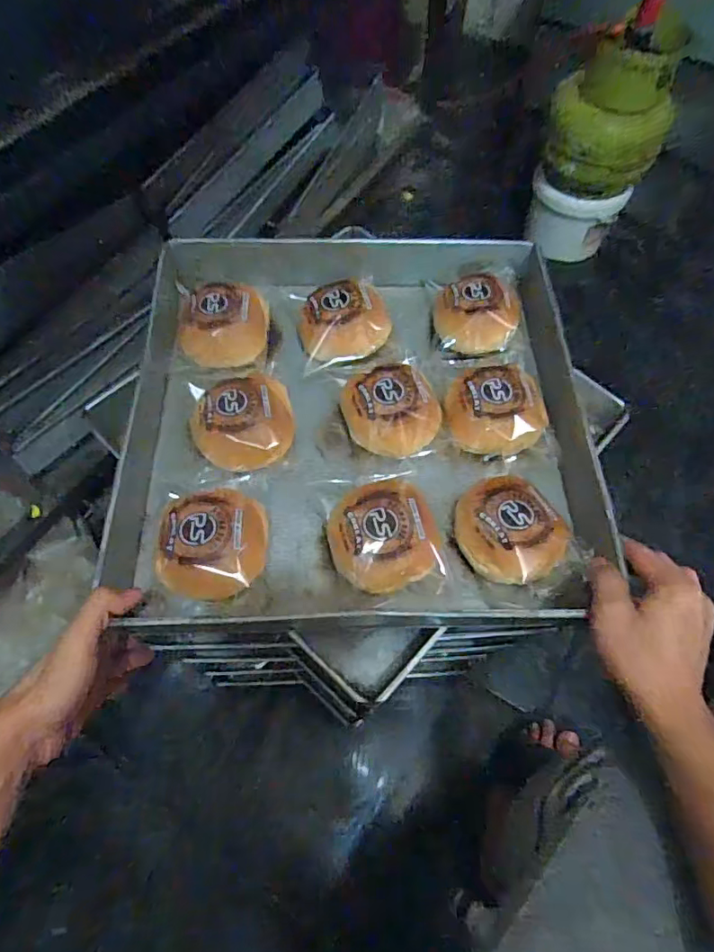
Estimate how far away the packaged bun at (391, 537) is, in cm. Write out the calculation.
Edge pixels: (364, 485), (399, 591)
Physical size ≈ 9.8 cm
Size in the image = √((399 - 364)² + (591 - 485)²) = 112 px
Focal length ≈ 540 px
Depth = focal length × physical size / size in the image = 540 × 9.8 / 112 = 47.2 cm
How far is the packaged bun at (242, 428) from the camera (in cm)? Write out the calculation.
Edge pixels: (189, 424), (295, 424)
Physical size ≈ 10.0 cm
Size in the image = 295 - 189 = 106 px
Depth = focal length × physical size / size in the image = 540 × 10.0 / 106 = 50.9 cm
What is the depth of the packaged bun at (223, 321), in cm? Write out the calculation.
Edge pixels: (177, 326), (269, 326)
Physical size ≈ 9.6 cm
Size in the image = 269 - 177 = 92 px
Depth = focal length × physical size / size in the image = 540 × 9.6 / 92 = 56.3 cm
